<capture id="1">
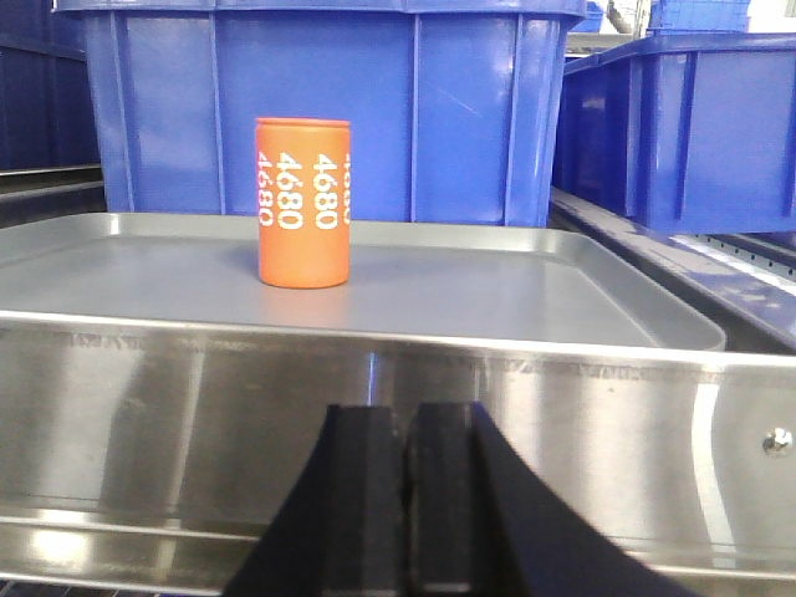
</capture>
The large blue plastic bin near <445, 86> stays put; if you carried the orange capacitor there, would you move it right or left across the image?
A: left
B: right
B

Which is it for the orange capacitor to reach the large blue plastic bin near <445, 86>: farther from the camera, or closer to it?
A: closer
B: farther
B

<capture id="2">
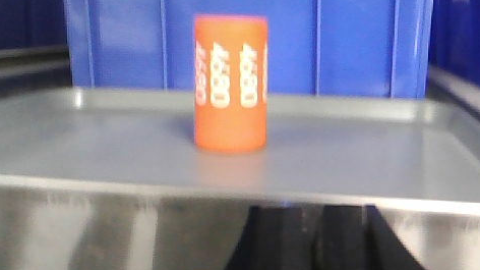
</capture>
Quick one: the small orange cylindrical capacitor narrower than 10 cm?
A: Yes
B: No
A

